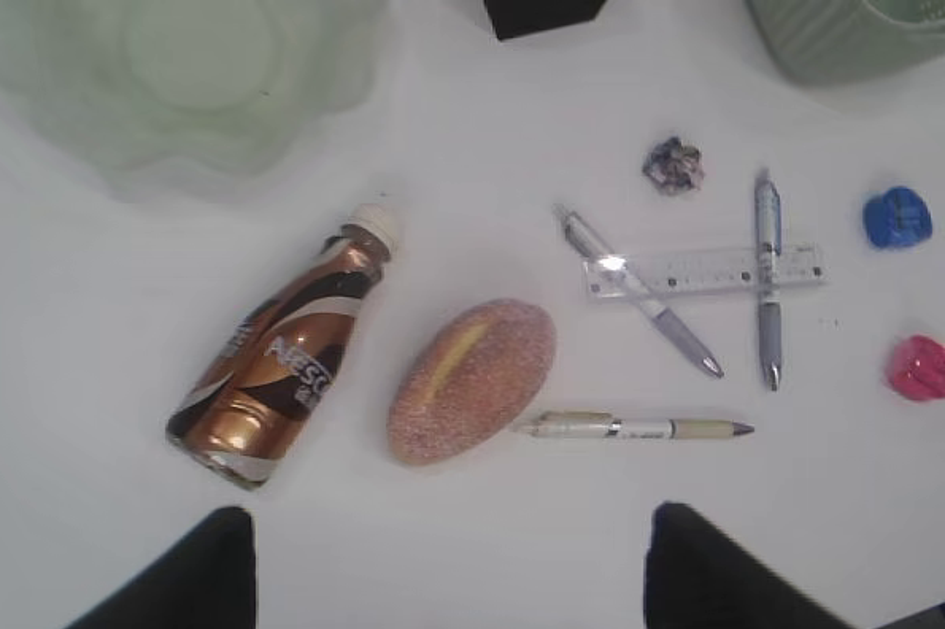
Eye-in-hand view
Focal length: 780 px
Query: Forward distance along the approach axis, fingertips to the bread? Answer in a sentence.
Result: Measured along the approach axis, the fingertips are short of the bread by 10.5 inches.
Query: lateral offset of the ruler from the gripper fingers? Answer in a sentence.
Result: The left/right gap between the gripper fingers and the ruler measures 6.5 inches to the right.
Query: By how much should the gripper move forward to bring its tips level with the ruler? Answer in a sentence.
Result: In the gripper's forward direction, the gap from the tips to the ruler measures 14.9 inches.
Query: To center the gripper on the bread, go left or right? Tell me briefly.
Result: The bread is positioned to the gripper's right.
